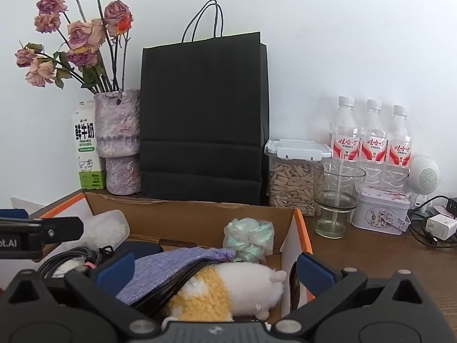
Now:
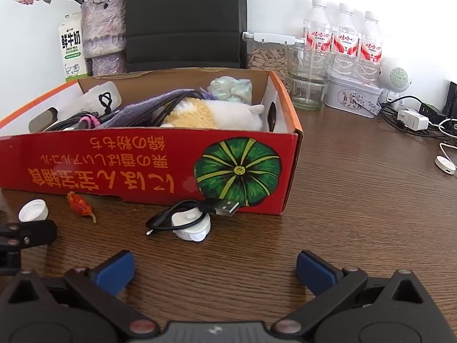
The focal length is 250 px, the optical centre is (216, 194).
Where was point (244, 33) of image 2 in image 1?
[266, 146]
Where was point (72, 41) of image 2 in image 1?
[85, 133]
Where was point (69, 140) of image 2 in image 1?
hidden
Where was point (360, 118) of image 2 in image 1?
[388, 237]
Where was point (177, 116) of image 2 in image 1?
[185, 301]
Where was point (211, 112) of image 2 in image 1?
[225, 289]
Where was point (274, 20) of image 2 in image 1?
[297, 123]
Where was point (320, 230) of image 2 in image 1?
out of view
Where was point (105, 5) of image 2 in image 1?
[118, 101]
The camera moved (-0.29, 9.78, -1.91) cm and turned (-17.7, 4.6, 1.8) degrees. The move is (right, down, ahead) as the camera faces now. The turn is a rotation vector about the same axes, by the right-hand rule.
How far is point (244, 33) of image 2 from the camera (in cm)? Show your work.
In image 1: (266, 146)
Lens distortion: too large to triangulate
Depth ≈ 40.6 cm
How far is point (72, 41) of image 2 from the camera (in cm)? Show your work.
In image 1: (85, 133)
Lens distortion: too large to triangulate
Depth ≈ 47.7 cm
